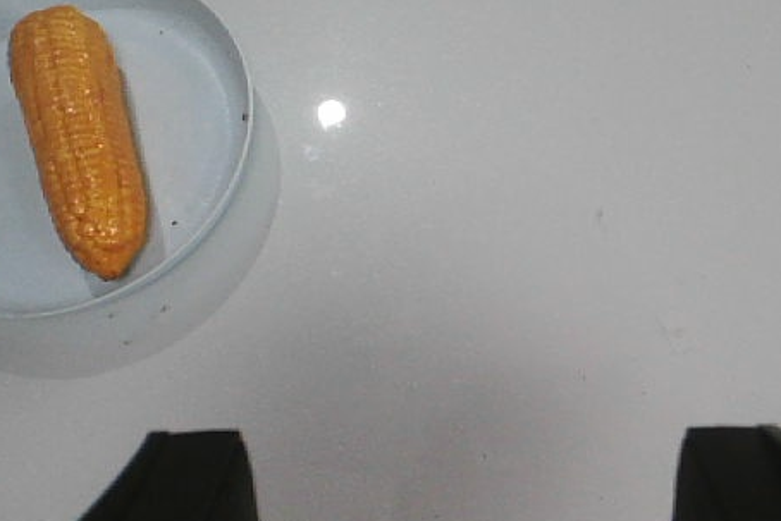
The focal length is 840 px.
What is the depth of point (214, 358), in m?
0.37
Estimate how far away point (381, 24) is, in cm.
42.6
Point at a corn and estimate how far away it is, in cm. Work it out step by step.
Pixel: (64, 71)
Endpoints: (47, 10), (121, 276)
Apparent size = sqrt((121 - 47)**2 + (276 - 10)**2) = 276 px
True size ~ 12.8 cm
Depth = focal length * true size / apparent size = 840 * 12.8 / 276 = 39.0 cm
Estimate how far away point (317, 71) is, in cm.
41.9
